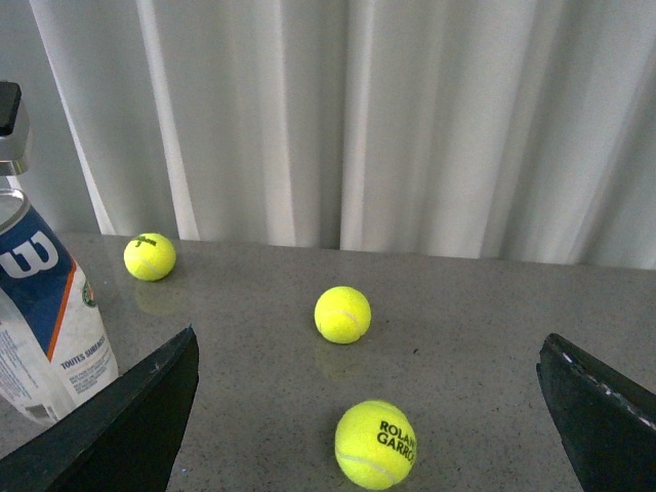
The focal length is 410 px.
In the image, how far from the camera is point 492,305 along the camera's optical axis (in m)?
0.568

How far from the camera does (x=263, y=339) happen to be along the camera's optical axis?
498 mm

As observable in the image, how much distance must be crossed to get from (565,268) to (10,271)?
27.95 inches

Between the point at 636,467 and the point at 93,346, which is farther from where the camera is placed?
the point at 93,346

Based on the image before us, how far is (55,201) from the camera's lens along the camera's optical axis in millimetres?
708

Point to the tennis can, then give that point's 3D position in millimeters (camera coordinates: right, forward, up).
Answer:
(41, 328), at (-188, 265, -51)

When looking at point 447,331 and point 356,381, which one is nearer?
point 356,381

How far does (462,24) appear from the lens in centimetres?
51.1

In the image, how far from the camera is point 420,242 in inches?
27.80

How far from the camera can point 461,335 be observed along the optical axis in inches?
20.19

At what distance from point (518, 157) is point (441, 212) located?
13.9cm

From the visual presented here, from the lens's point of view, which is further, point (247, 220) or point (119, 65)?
point (247, 220)

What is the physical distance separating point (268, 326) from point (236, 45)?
1.237 ft

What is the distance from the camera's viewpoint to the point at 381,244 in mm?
694

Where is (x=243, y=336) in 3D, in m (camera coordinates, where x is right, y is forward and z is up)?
(-0.105, 0.503, -0.106)

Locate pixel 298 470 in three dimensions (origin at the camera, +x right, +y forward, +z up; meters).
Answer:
(-0.026, 0.356, -0.193)

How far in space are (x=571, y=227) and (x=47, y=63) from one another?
816mm

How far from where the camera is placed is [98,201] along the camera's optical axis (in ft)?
2.199
